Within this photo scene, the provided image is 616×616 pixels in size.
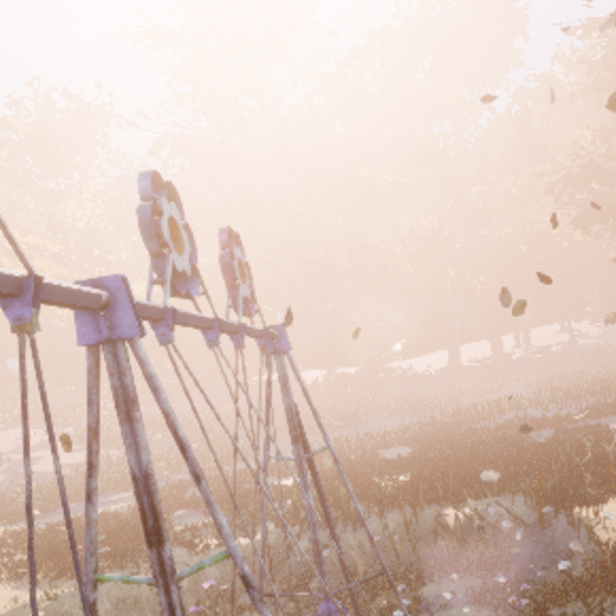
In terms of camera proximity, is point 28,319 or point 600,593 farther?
point 600,593

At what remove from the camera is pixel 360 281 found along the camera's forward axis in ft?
193

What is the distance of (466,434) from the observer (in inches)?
1248

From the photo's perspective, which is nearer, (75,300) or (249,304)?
(75,300)

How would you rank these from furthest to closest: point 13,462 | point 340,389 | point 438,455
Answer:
point 340,389 → point 13,462 → point 438,455

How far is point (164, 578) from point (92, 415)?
1.24 m

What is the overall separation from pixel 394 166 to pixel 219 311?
21.8 meters

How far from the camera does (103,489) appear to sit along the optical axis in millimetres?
38656

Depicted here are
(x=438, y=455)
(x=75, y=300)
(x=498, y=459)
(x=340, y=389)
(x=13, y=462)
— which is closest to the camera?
(x=75, y=300)

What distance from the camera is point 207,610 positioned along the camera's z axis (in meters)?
16.6

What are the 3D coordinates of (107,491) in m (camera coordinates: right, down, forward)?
(-11.15, 10.71, 39.72)

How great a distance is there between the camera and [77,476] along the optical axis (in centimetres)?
4110

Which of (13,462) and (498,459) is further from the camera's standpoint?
(13,462)

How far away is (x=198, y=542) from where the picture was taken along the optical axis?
1988 centimetres

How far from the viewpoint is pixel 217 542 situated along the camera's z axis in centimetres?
2000

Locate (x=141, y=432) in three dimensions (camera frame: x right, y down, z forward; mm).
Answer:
(-1114, 891, 4842)

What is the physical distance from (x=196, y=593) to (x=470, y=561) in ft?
24.3

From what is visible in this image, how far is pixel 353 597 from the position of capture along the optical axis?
13.2 metres

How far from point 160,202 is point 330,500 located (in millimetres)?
16978

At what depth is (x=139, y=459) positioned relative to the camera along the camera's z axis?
15.9 feet

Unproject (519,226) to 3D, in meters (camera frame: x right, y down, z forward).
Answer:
(21.12, -7.78, 67.16)

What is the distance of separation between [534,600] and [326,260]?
4625 centimetres

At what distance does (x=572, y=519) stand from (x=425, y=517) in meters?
4.96
